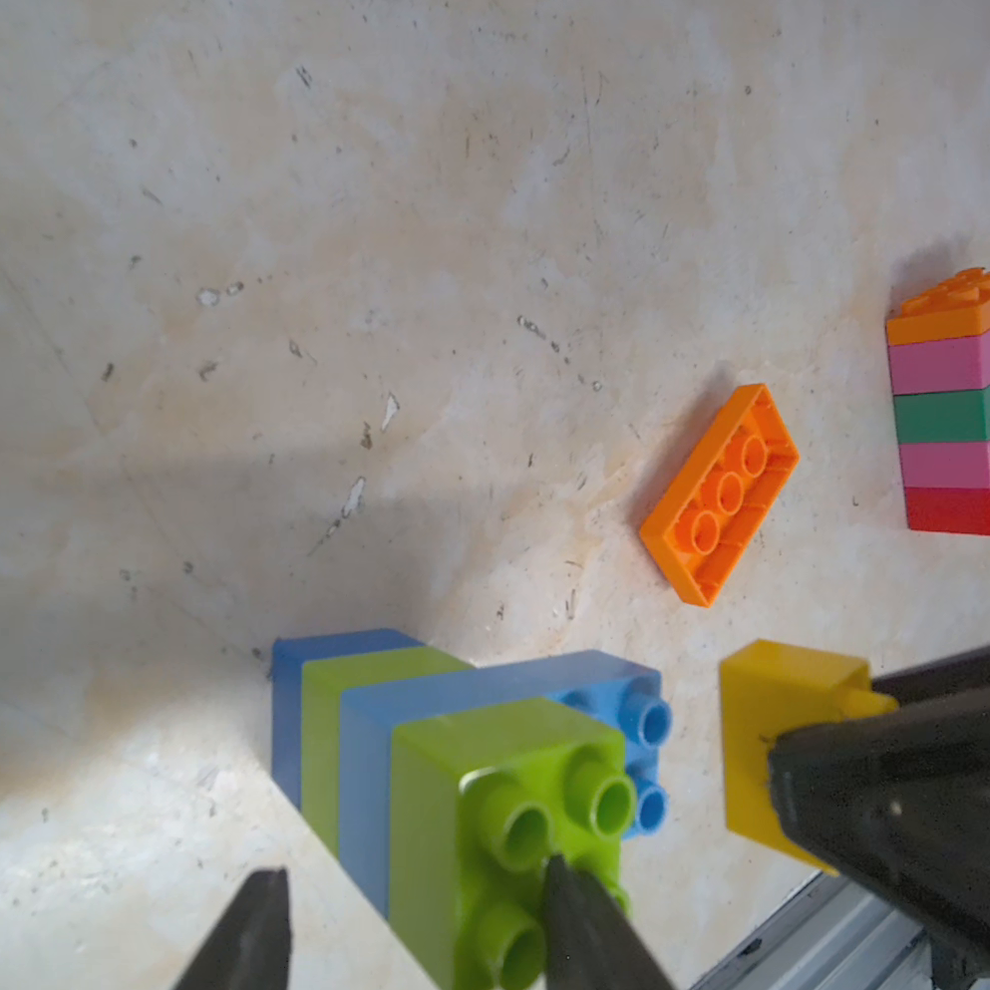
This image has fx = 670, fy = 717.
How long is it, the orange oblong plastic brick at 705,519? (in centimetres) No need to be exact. 7 centimetres.
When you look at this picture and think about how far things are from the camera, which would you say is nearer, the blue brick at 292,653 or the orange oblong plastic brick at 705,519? The blue brick.
